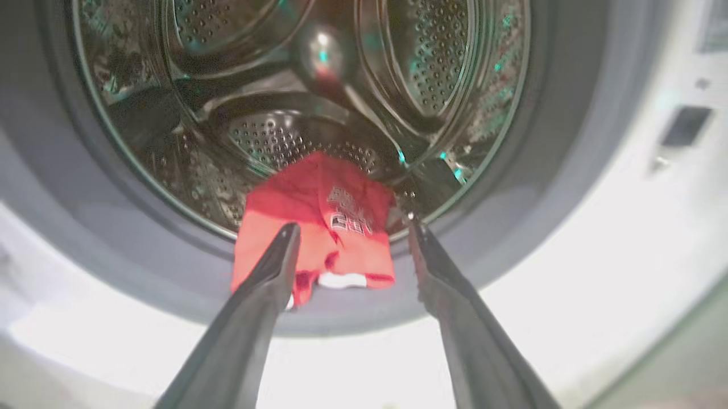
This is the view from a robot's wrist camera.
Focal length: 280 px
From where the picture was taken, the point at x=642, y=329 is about 0.22 m away.
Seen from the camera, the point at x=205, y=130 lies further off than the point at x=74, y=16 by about 0.31 m.
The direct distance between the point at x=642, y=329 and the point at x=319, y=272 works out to 0.27 m.
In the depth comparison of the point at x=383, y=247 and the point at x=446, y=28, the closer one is the point at x=383, y=247.
